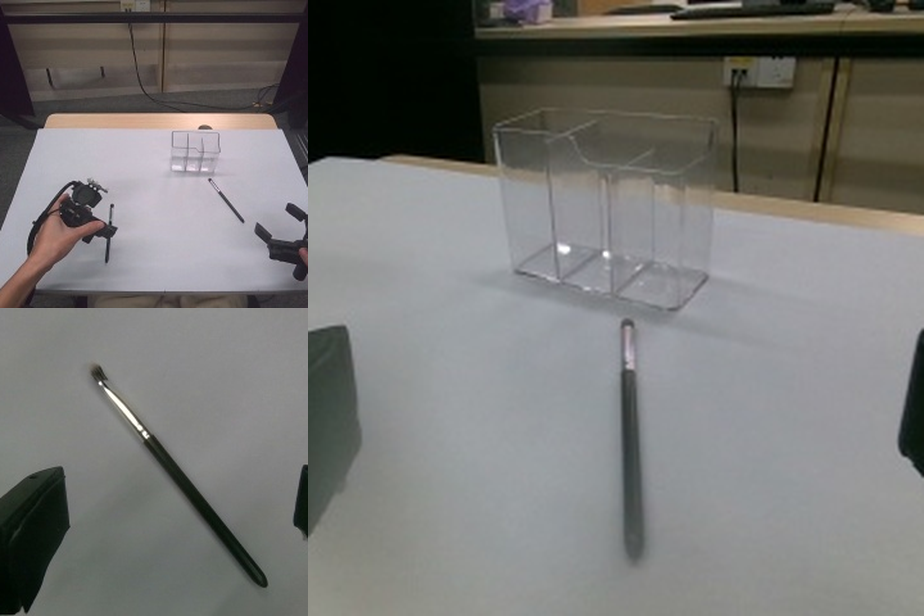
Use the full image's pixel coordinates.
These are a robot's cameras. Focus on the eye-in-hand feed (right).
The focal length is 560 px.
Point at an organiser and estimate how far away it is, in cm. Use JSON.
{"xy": [606, 209], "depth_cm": 32.1}
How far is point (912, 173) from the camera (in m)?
1.354
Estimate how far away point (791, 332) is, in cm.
30.4
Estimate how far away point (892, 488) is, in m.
0.209
